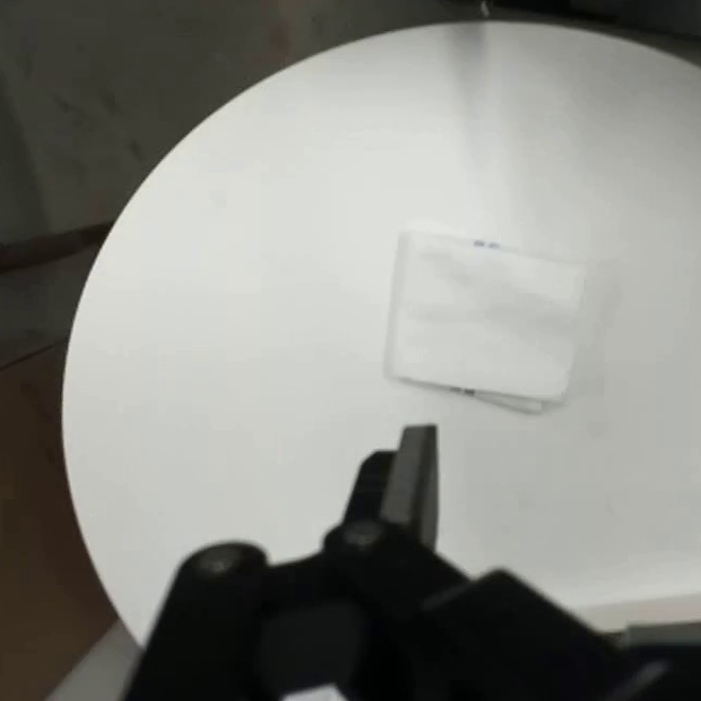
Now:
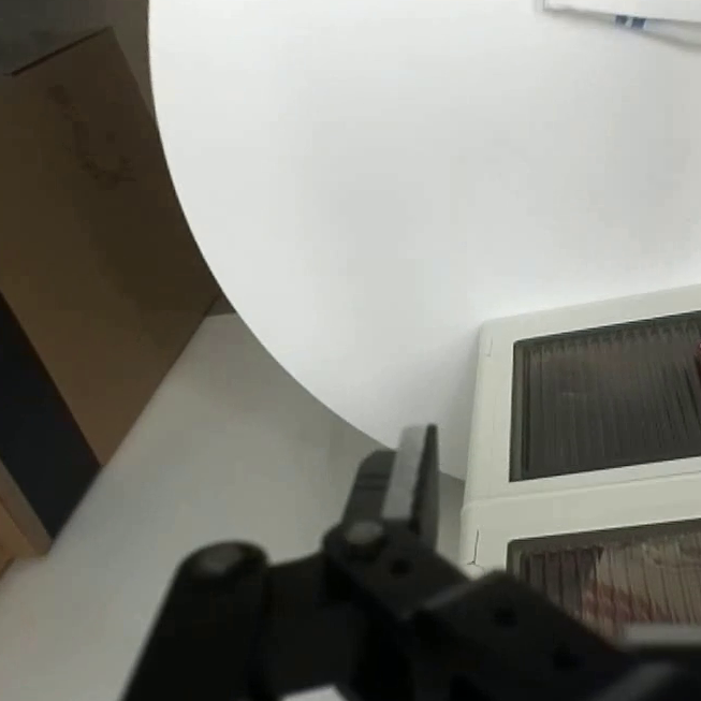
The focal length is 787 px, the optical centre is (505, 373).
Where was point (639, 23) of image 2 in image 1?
[470, 393]
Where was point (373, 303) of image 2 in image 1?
hidden
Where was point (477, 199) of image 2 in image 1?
hidden
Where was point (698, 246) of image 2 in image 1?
[543, 576]
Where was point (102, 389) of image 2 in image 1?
[8, 668]
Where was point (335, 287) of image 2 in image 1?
hidden
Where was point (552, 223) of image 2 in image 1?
hidden
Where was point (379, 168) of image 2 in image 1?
[253, 496]
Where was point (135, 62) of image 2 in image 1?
hidden
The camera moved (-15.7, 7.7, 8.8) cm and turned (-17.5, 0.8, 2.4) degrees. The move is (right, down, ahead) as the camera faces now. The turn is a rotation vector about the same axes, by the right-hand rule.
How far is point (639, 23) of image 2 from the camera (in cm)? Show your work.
In image 1: (470, 393)
Lens distortion: small
Without the rotation = (470, 393) rotated by (17.5, -0.8, -2.4) degrees = (453, 148)
Disparity in x = 453 - 639 = -186 px
Pixels from centre = 453 - 505 = -52 px
Depth = (focal length * move right - pixels from centre * move ahead) / disparity = (787 * (-15.7) - (-52) * 8.8) / (-186) = (-12355.9 - (-457.6)) / (-186) = -11898.3 / (-186) = 64.0 cm
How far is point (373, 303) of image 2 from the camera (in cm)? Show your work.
In image 1: hidden, so can't triangulate
Depth ≈ 82.0 cm
